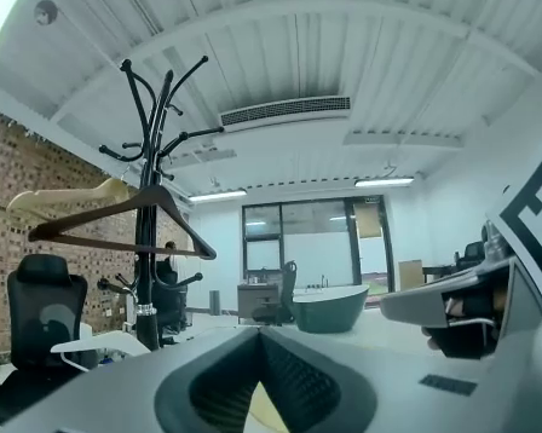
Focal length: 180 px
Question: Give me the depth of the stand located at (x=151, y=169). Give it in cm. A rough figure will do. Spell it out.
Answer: forty-six centimetres

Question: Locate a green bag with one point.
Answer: not in view

